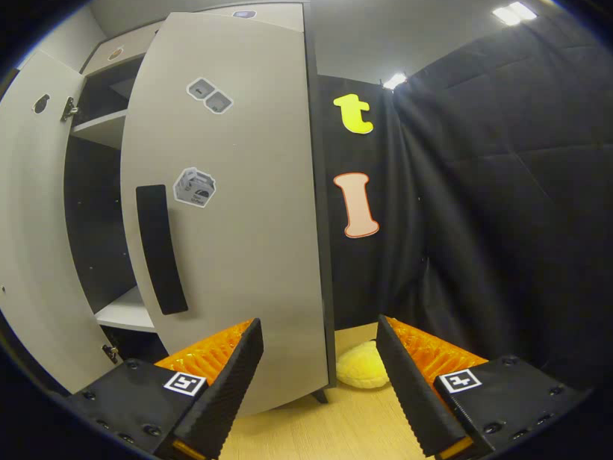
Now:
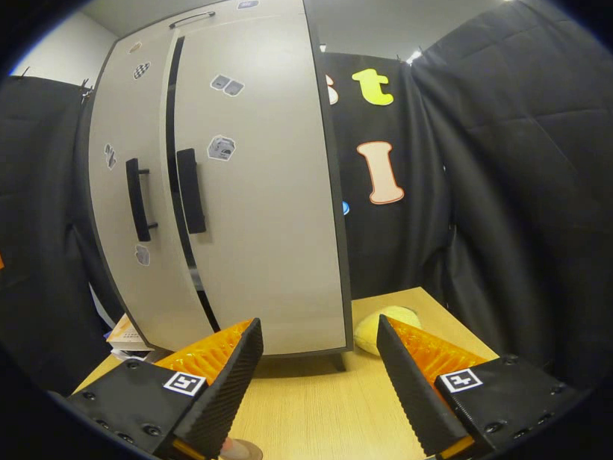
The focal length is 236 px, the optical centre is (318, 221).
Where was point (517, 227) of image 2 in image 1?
[493, 260]
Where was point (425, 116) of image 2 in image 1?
[404, 147]
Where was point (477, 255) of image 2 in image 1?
[451, 285]
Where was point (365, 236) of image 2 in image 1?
[341, 267]
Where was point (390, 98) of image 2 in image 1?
[369, 126]
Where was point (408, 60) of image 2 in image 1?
[390, 86]
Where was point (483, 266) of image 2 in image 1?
[457, 297]
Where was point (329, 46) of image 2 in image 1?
[320, 68]
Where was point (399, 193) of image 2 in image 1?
[374, 227]
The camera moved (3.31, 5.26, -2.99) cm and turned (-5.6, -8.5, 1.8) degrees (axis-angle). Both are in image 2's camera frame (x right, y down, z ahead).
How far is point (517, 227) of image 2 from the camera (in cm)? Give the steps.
Same point in image 1: (493, 260)
Lens distortion: too large to triangulate
Estimated depth ~ 63.3 cm
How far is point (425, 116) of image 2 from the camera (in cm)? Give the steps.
Same point in image 1: (404, 147)
Lens distortion: too large to triangulate
Estimated depth ~ 101.5 cm
